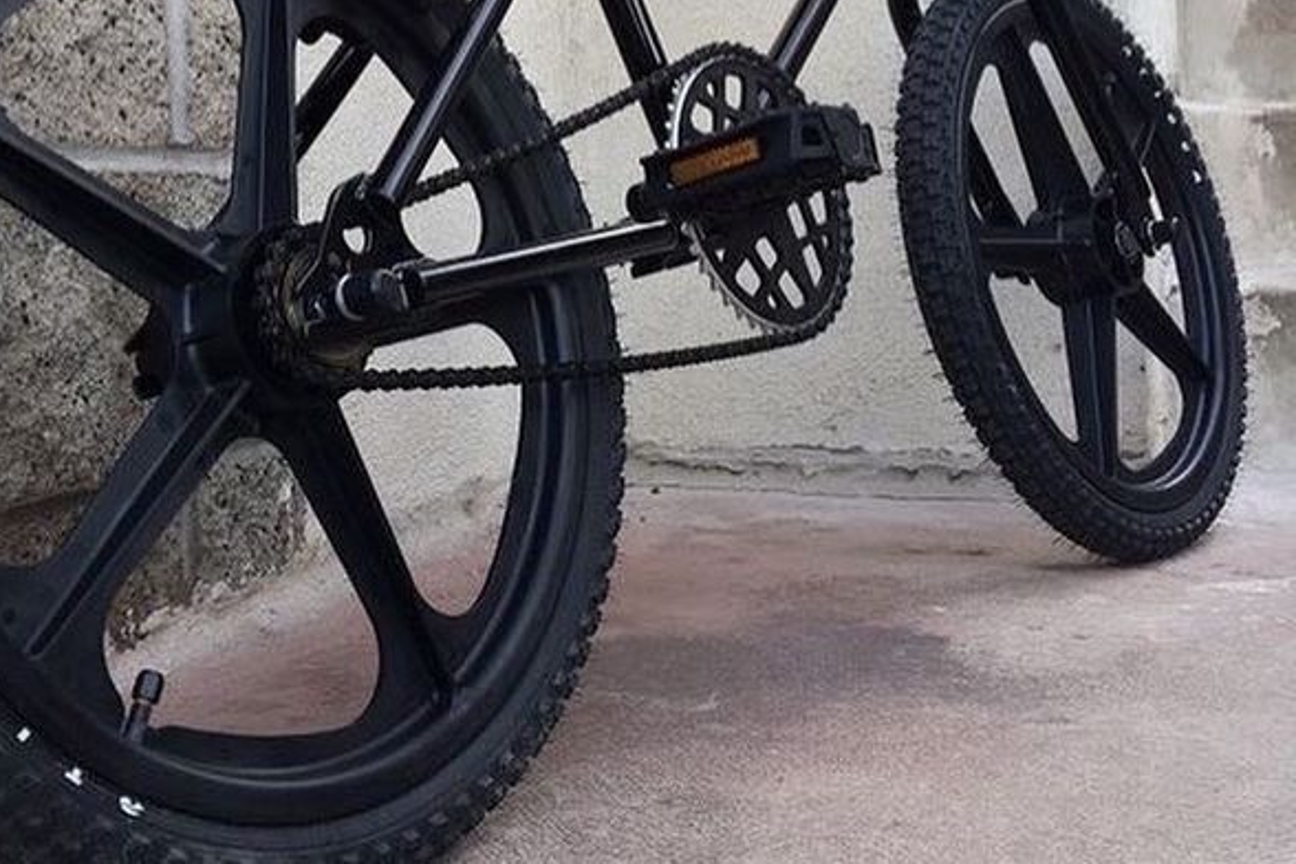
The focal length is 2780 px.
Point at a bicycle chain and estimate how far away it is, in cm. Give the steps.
Pixel: (505, 373)
Opposite edges: (276, 351), (757, 56)
Size in the image = √((757 - 276)² + (351 - 56)²) = 564 px
Real size ≈ 31.5 cm
Distance = focal length · real size / size in the image = 2780 · 31.5 / 564 = 155.3 cm
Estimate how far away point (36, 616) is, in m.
1.388
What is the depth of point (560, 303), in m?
1.625
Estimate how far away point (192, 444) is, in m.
1.477
